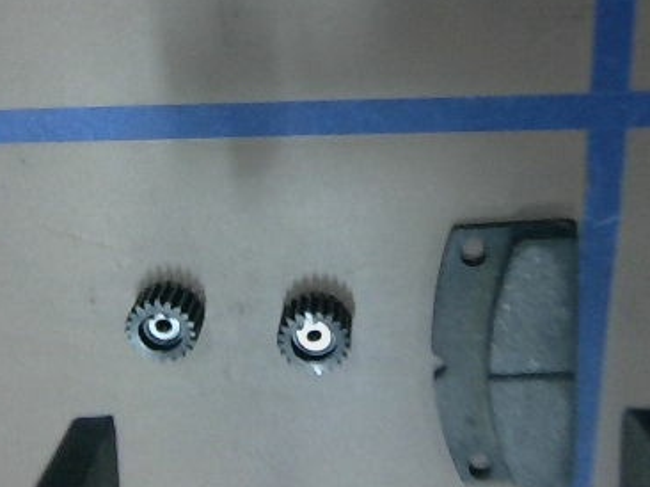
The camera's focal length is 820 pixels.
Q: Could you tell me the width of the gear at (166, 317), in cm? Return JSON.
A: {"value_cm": 2.0}
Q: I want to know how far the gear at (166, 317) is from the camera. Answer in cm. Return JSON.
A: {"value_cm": 23.7}
